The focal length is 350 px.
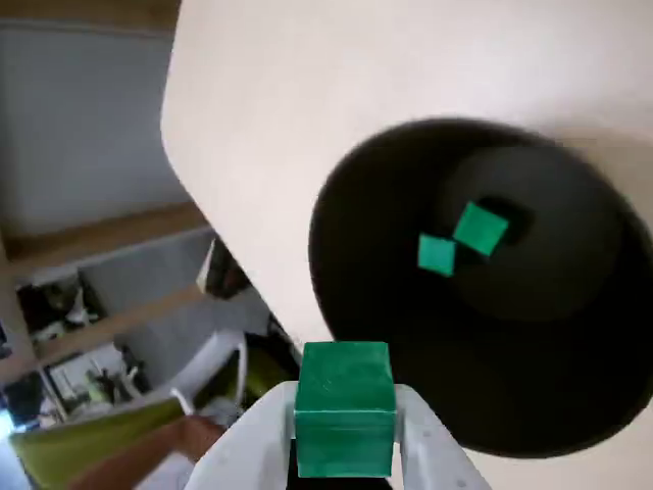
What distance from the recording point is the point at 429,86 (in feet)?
0.61

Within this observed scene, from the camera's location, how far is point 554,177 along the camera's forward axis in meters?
0.17

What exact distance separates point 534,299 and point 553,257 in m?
0.03

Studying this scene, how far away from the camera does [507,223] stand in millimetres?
175

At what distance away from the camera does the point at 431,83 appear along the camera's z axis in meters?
0.19

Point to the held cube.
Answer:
(344, 421)

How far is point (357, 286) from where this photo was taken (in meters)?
0.20

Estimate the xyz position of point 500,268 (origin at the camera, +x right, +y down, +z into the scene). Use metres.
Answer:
(0.112, 0.000, 0.197)

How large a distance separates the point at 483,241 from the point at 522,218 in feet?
0.08

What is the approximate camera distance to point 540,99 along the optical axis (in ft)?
0.52

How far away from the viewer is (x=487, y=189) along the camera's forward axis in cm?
19.0

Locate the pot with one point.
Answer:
(387, 338)

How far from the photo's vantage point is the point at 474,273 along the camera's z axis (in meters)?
0.21

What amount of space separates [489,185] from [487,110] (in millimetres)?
37

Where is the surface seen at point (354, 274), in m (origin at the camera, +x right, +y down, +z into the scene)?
(0.031, 0.003, 0.195)
